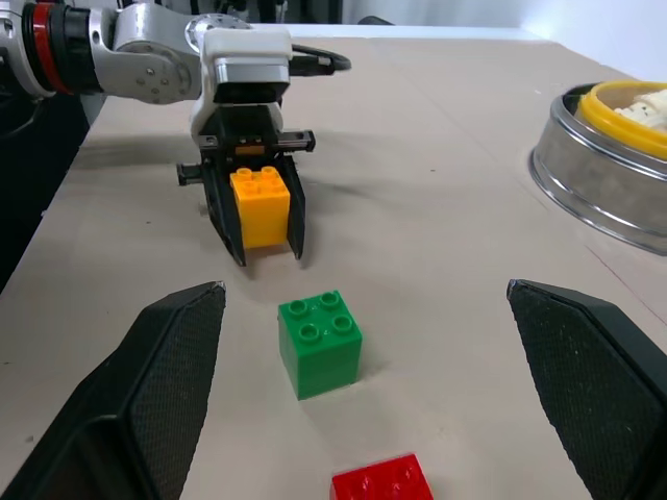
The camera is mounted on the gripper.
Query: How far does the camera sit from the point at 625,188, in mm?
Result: 301 mm
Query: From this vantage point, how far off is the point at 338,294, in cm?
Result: 19.6 cm
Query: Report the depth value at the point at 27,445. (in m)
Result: 0.170 m
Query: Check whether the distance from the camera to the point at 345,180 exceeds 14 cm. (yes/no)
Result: Yes
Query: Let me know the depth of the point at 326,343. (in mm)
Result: 177 mm
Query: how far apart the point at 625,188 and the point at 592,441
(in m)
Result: 0.299 m
